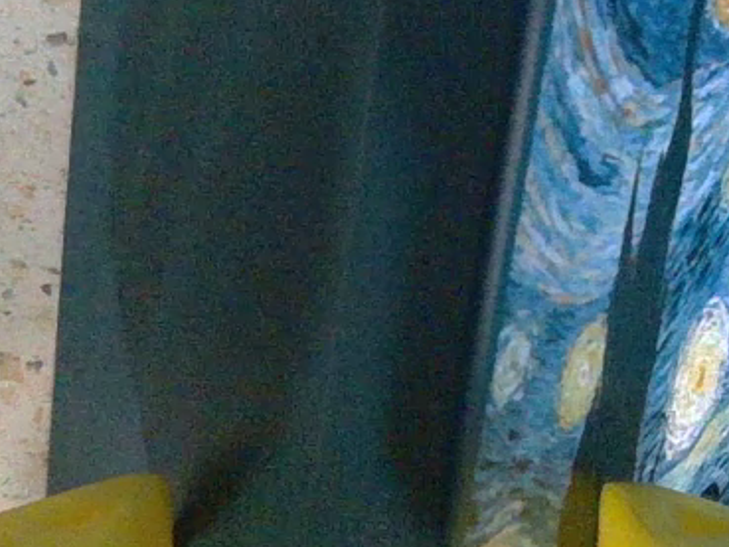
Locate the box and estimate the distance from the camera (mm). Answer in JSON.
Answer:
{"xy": [334, 158], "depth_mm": 73}

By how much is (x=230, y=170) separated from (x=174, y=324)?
0.021 m

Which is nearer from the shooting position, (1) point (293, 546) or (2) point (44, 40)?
(1) point (293, 546)

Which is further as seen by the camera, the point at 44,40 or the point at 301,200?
the point at 44,40

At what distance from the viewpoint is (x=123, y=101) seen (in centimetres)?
9.9

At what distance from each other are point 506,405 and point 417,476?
0.010m

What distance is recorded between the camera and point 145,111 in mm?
95

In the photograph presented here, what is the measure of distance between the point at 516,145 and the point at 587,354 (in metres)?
0.027

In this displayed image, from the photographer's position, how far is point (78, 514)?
0.264ft

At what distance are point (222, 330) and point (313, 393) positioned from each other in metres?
0.016

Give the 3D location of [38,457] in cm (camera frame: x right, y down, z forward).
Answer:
(-5.0, 2.8, 11.9)

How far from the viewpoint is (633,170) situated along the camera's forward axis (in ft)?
0.250

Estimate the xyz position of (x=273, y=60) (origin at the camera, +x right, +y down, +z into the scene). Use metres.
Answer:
(-0.009, -0.022, 0.078)

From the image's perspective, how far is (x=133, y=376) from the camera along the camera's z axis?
0.100m

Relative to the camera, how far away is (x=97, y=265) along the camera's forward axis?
105 millimetres

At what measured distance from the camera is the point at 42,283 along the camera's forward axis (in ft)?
0.370

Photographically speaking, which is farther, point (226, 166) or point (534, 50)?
point (226, 166)

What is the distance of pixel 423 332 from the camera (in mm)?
67
